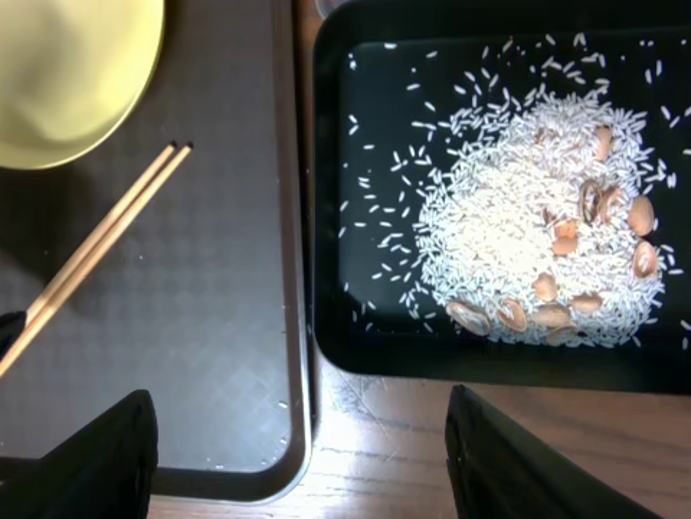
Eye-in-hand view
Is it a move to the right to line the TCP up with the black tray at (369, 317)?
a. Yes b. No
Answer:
a
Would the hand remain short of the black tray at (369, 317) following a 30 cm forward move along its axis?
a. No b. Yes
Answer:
a
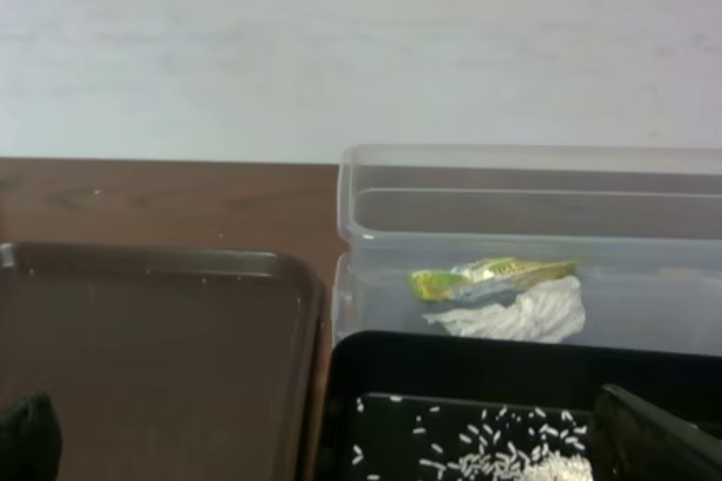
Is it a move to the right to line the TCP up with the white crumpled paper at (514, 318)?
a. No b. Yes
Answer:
b
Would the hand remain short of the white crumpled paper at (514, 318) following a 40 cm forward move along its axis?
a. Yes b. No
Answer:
b
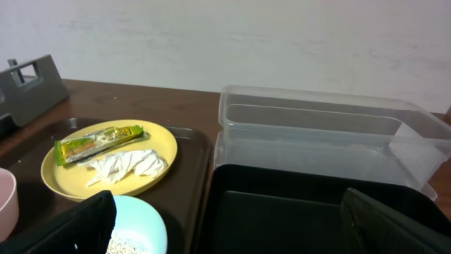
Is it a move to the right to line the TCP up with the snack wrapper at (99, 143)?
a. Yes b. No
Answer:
b
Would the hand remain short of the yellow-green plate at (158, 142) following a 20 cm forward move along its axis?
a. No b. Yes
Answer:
b
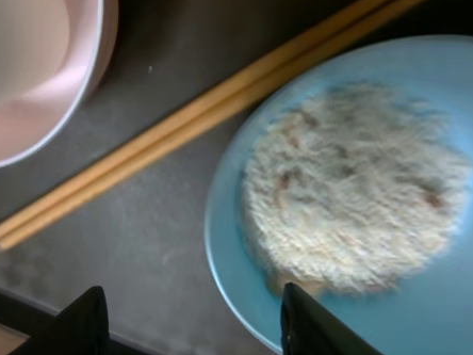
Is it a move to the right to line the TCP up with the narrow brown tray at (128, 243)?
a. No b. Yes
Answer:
a
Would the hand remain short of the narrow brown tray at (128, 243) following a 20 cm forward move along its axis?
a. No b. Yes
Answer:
a
